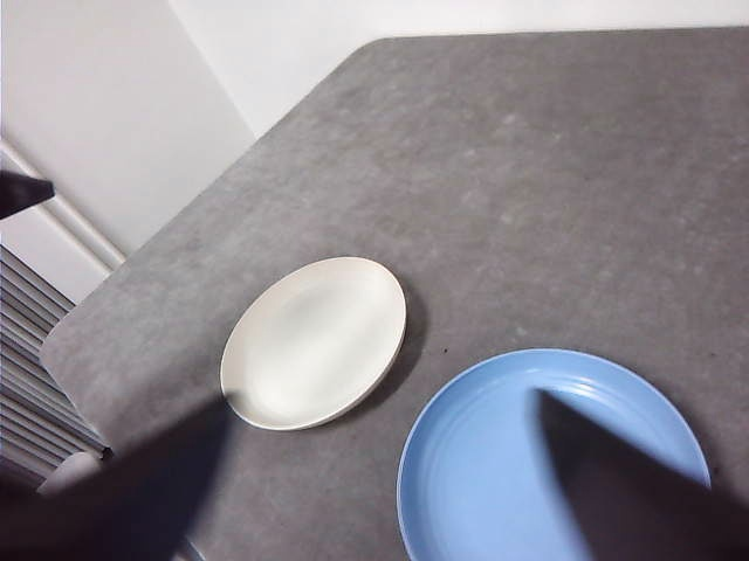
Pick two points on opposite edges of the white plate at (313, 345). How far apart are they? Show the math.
Actual size ~ 19.7 cm
Opposite edges: (242, 416), (387, 271)
Size in pixels = sqrt((387 - 242)**2 + (416 - 271)**2) = 205 px
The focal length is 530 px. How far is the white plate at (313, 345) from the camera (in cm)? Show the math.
Depth = focal length * actual size / size in pixels = 530 * 19.7 / 205 = 50.9 cm
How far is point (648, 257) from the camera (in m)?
0.456
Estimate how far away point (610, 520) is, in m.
0.087
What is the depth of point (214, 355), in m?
0.585
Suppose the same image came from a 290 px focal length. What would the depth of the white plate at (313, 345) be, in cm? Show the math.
Depth = focal length * actual size / size in pixels = 290 * 19.7 / 205 = 27.9 cm
